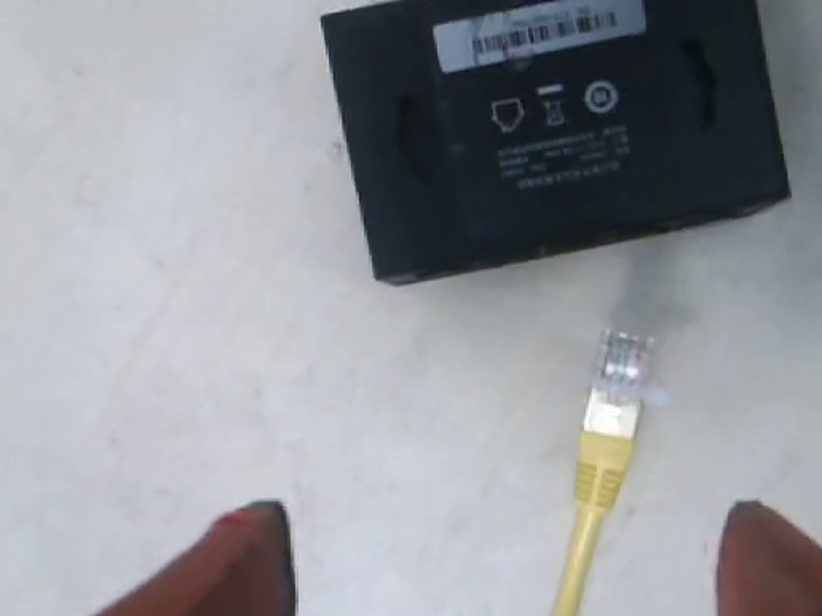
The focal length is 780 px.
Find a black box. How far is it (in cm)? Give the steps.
Pixel: (519, 131)
Edges: (349, 151), (766, 72)
Size in pixels = sqrt((766 - 349)^2 + (151 - 72)^2) = 424 px
Real size ≈ 8.1 cm
Distance = focal length * real size / size in pixels = 780 * 8.1 / 424 = 14.9 cm
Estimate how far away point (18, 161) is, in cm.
17.8
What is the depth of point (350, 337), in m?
0.178
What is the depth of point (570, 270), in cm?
17.7
